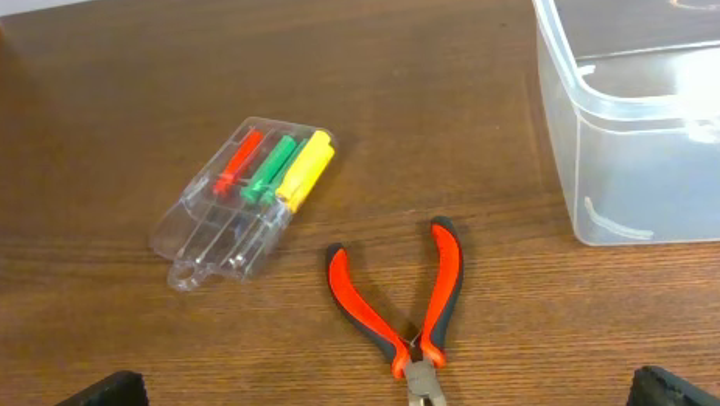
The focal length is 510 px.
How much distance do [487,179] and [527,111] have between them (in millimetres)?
66

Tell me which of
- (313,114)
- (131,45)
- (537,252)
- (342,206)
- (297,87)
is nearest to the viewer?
(537,252)

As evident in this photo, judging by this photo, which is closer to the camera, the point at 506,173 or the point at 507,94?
the point at 506,173

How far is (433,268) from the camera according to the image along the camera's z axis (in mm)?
260

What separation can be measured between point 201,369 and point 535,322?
0.536 ft

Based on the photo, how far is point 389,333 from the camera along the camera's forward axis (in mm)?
229

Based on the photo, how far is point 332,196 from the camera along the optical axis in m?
0.312

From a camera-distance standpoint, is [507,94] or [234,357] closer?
[234,357]

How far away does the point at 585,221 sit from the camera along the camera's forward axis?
0.713 ft

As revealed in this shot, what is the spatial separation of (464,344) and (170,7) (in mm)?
509

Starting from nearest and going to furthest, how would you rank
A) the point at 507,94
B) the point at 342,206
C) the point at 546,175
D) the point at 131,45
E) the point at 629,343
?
the point at 629,343 < the point at 546,175 < the point at 342,206 < the point at 507,94 < the point at 131,45

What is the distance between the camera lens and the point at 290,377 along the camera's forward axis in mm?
238

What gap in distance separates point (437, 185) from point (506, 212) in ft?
0.147

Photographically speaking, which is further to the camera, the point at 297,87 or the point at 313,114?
the point at 297,87

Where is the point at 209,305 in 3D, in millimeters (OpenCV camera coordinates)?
(-81, 56, 278)

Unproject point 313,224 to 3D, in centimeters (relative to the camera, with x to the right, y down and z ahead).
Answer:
(-2.7, 1.3, 30.0)

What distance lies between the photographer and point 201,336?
265mm

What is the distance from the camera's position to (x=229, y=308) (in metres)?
0.273

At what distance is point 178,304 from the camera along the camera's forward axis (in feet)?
0.932

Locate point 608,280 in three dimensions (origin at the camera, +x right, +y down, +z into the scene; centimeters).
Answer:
(11.8, 3.7, 23.1)

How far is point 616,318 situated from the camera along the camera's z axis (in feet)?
0.715

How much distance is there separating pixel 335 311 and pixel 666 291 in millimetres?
157

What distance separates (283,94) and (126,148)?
0.127 m
